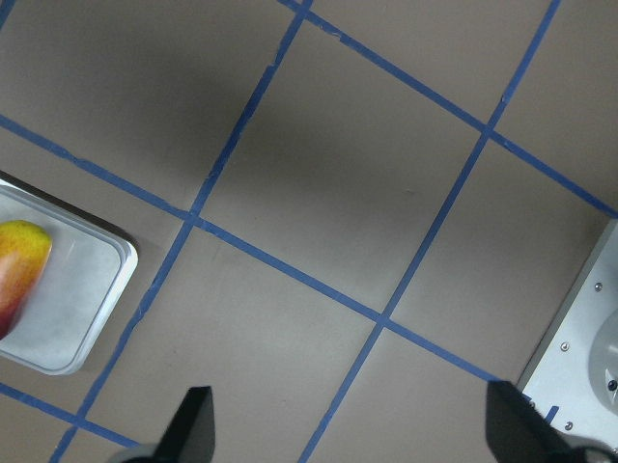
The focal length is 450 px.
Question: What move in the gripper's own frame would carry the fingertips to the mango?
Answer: Left: 26.2 cm, up: 2.4 cm and forward: 22.8 cm

